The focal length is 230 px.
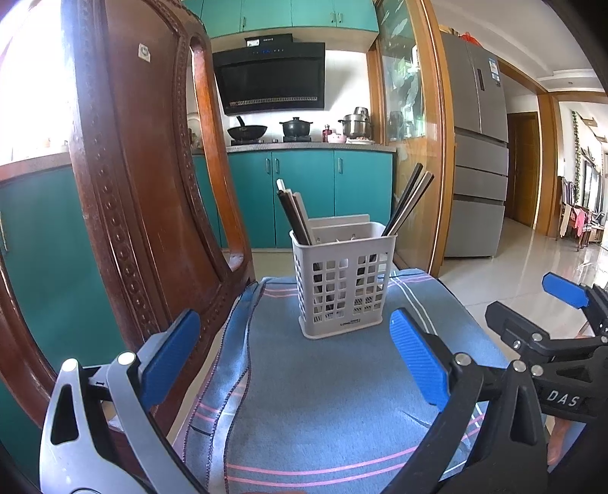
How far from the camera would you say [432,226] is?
3.396 ft

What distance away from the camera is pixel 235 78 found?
1494 millimetres

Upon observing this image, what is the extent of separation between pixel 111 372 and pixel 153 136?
0.210m

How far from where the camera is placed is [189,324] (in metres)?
0.099

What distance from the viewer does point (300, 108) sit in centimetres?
171.4

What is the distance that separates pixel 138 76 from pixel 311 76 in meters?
1.814

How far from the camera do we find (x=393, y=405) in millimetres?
193

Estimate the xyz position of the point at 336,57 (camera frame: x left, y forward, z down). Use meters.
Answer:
(-0.388, 1.585, -1.707)

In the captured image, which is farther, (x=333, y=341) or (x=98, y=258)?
(x=333, y=341)

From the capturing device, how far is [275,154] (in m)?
1.458

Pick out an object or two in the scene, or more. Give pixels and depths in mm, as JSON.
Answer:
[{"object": "blue striped cloth", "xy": [323, 399], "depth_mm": 216}, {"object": "white perforated utensil holder", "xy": [342, 281], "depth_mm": 284}]

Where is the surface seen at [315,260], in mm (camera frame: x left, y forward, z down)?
(-25, 268, 17)

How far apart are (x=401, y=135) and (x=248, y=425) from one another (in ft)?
5.434

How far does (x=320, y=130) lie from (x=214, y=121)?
5.689 ft

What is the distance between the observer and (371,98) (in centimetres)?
167.9

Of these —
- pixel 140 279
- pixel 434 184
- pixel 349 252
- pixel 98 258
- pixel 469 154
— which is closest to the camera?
pixel 98 258

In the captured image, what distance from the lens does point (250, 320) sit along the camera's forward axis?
0.337 m

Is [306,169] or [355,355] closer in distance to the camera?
[355,355]
